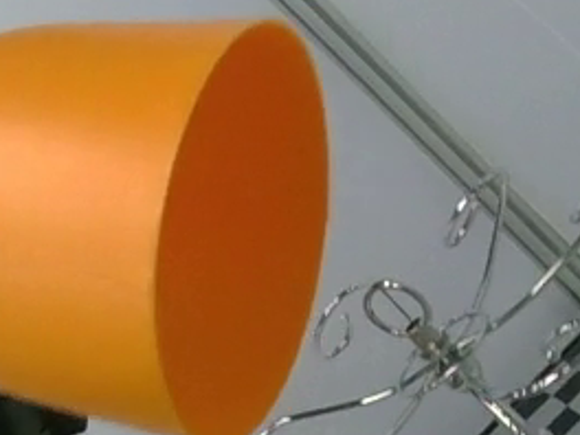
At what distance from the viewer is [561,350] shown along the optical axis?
3.607 feet

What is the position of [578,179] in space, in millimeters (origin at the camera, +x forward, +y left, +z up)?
(1008, -286, 35)

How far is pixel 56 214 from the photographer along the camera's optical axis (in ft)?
0.484

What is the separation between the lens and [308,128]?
18.9cm

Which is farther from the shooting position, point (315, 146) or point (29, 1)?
point (29, 1)

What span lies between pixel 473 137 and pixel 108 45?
0.918 m

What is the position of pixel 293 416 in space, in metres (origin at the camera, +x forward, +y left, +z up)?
(0.958, -0.002, -0.202)

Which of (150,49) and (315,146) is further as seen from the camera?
(315,146)

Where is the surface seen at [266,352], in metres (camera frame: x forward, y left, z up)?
(0.183, 0.005, -0.026)

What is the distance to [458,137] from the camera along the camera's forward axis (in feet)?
3.513

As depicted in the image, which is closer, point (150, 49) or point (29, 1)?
point (150, 49)

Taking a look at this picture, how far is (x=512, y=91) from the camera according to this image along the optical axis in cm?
96.1

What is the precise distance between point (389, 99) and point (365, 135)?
0.146 feet

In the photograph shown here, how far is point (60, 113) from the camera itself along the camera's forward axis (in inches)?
6.07

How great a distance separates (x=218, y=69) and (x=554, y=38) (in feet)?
2.514

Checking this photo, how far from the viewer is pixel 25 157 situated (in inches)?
6.00

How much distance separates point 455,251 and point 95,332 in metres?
0.960

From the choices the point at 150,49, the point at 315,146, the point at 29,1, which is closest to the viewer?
the point at 150,49

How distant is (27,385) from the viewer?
0.535 ft

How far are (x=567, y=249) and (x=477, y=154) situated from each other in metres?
0.154

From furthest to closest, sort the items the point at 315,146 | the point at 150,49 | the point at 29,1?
the point at 29,1, the point at 315,146, the point at 150,49

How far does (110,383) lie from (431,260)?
3.075 feet

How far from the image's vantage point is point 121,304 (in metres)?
0.144
